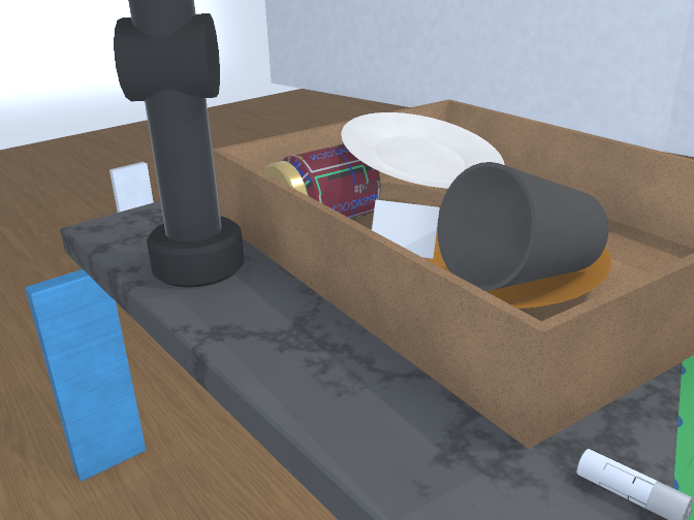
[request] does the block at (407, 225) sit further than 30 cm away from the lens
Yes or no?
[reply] yes
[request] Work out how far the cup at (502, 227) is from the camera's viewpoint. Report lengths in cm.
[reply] The camera is 52.8 cm from the cup at (502, 227).
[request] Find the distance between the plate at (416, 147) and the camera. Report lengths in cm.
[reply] It's roughly 65.5 cm from the lens.
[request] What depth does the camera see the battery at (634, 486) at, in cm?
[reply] It's about 32.8 cm away.
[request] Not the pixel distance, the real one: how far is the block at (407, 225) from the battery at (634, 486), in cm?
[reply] They're about 25.2 cm apart.
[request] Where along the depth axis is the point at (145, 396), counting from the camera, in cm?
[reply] Depth: 187.2 cm.
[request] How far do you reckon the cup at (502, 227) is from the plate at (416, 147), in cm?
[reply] 16.1 cm
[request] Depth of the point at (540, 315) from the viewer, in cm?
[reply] It's roughly 48.8 cm from the lens.
